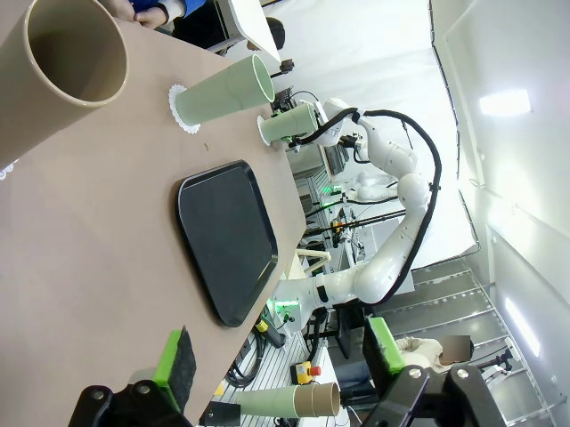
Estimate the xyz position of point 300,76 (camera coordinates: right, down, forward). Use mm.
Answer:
(165, -1331, 2863)

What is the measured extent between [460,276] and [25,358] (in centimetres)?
503.2

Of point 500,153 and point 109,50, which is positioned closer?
point 109,50

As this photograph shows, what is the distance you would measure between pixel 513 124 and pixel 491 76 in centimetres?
53.4

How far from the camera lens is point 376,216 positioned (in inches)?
99.88

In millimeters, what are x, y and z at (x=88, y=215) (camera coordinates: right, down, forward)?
(-210, -2, 306)

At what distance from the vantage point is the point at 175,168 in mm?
483

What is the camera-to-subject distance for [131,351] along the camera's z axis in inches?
12.33

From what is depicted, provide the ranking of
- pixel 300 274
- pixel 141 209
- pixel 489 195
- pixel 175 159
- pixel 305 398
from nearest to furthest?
pixel 141 209, pixel 175 159, pixel 305 398, pixel 300 274, pixel 489 195

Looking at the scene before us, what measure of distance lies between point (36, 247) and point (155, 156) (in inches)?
9.47

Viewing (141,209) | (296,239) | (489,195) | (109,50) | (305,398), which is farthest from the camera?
(489,195)

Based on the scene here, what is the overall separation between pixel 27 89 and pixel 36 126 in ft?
0.112

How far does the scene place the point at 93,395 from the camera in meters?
0.084

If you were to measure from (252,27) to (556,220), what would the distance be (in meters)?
2.724

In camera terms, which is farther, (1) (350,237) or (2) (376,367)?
(1) (350,237)

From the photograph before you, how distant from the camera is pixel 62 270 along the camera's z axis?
10.15 inches

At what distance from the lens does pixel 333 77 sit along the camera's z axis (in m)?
2.828

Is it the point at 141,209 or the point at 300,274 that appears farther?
the point at 300,274

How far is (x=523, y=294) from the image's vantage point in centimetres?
283.7

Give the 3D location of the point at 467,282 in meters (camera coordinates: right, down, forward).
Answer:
(2.660, 0.943, 4.085)

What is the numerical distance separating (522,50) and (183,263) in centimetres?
287.2

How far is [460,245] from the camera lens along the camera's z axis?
345.3 centimetres

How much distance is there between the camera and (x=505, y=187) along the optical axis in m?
2.906
